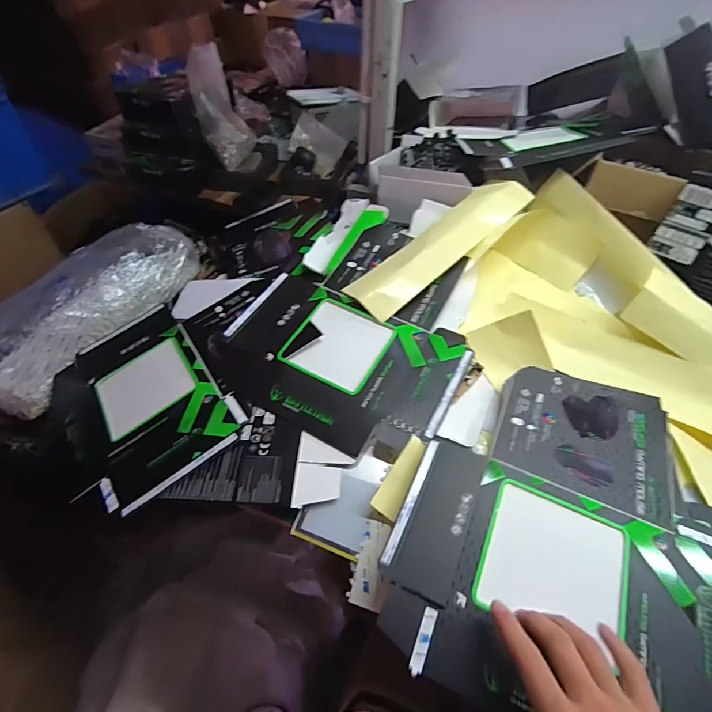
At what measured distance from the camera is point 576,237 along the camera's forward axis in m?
0.635

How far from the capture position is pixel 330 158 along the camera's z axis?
36.53 inches

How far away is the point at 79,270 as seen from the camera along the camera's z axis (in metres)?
0.651

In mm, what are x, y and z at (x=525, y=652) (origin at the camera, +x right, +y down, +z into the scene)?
(123, 215, 290)

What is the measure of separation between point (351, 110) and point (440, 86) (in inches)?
9.58

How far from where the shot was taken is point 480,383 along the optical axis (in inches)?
21.01

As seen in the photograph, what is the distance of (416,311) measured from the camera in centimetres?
58.6

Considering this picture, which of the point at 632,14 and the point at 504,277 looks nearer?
the point at 504,277

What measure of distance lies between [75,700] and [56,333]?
80.0 cm

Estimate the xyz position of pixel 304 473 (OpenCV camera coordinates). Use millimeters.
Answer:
(-59, 134, 456)

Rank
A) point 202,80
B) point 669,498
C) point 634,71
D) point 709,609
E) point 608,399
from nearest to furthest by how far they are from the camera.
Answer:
point 709,609
point 669,498
point 608,399
point 634,71
point 202,80

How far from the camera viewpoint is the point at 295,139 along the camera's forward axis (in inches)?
36.58

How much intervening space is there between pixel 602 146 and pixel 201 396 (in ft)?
2.395

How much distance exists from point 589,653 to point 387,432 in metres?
0.259

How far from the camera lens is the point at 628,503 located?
0.408 meters

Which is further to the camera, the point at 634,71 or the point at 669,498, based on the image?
the point at 634,71

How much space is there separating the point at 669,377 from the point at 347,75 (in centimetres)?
106.6

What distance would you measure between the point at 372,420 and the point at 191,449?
21.9cm

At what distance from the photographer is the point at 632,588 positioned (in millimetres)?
359

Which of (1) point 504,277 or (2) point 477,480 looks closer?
(2) point 477,480

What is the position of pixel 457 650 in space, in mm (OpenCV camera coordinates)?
(84, 245, 333)

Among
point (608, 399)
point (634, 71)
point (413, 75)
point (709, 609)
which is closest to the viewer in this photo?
point (709, 609)

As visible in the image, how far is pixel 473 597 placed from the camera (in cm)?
35.4
